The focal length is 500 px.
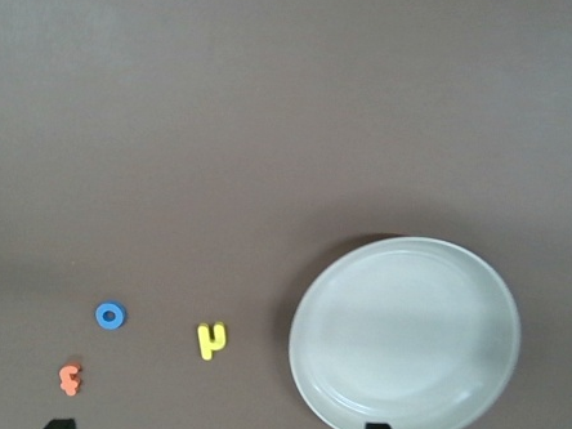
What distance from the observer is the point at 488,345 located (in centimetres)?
44.8

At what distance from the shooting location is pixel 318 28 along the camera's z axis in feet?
1.321

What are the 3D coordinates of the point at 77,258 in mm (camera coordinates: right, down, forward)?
(-184, 39, 429)

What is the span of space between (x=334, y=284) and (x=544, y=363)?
0.704 feet

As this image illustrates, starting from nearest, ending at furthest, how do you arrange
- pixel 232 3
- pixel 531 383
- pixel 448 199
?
pixel 232 3 → pixel 448 199 → pixel 531 383

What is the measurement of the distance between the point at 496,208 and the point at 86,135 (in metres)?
0.350

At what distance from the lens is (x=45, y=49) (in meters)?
0.396

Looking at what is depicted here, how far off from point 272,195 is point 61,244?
0.624 feet

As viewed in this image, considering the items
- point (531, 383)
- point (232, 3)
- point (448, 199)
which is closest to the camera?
point (232, 3)

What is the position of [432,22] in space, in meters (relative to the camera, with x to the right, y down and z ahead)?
(0.113, -0.149, 0.405)

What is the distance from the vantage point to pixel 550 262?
1.463ft

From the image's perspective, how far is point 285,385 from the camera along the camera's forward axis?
459 mm

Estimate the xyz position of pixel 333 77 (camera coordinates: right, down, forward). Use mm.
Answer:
(37, -108, 410)

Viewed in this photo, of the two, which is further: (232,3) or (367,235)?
(367,235)

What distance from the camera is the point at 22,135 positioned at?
408 millimetres

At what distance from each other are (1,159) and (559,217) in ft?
1.565

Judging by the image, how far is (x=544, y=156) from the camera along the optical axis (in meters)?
0.428

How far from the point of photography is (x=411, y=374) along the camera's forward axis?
0.458 metres

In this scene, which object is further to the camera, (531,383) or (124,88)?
(531,383)

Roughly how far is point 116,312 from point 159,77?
0.204 m

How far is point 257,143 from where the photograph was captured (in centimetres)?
41.7

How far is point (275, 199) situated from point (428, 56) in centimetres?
16.6
